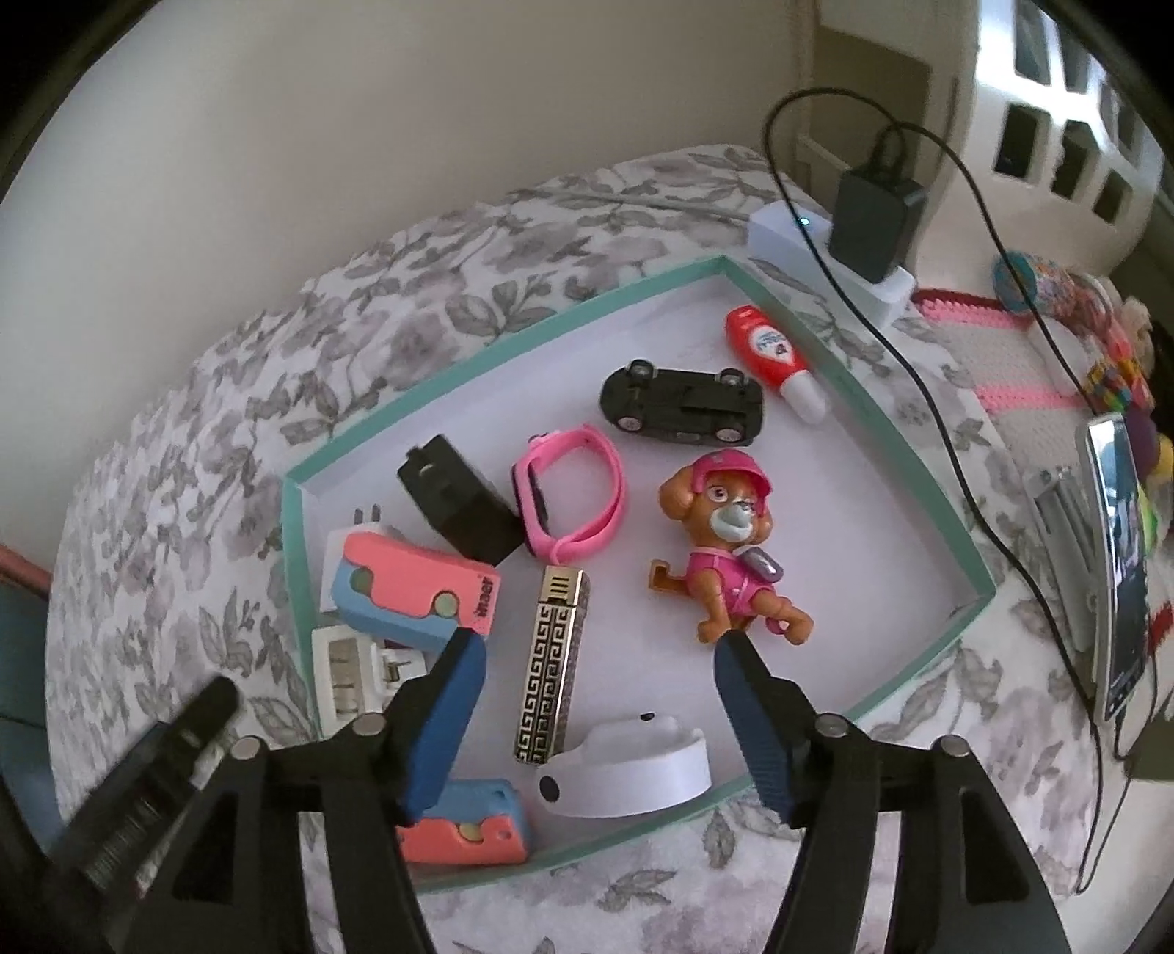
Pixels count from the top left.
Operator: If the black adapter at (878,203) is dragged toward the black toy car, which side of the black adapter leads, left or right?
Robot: left
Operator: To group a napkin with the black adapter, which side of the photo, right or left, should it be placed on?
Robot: right
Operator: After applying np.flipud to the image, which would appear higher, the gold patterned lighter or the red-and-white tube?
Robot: the gold patterned lighter
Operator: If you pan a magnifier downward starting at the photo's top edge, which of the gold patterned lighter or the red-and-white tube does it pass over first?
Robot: the red-and-white tube
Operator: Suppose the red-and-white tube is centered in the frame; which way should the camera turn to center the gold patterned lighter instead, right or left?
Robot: left
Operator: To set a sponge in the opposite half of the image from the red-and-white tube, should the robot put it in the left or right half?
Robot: left
